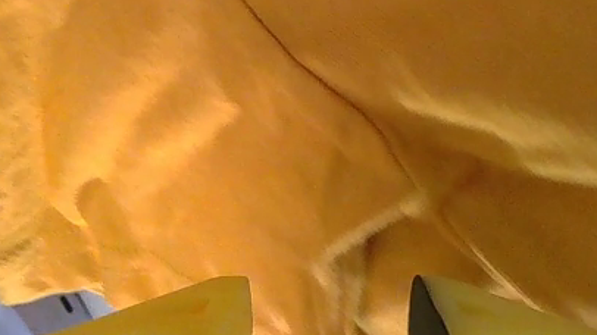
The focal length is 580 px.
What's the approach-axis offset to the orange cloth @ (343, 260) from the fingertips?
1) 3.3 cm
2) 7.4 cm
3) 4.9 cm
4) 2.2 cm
4) 2.2 cm
